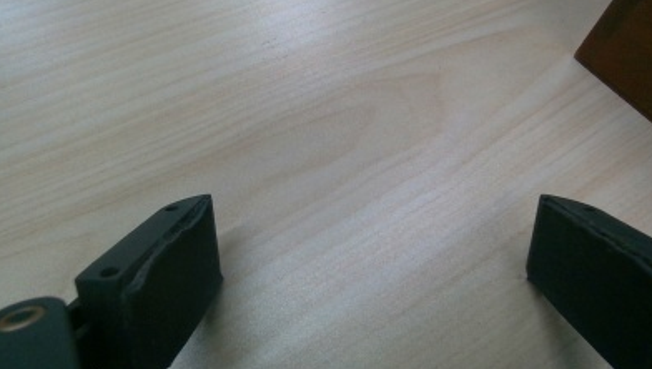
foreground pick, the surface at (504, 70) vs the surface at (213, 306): the surface at (213, 306)
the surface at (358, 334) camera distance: 4 inches
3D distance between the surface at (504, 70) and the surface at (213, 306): 5 inches
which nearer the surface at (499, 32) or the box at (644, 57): the box at (644, 57)
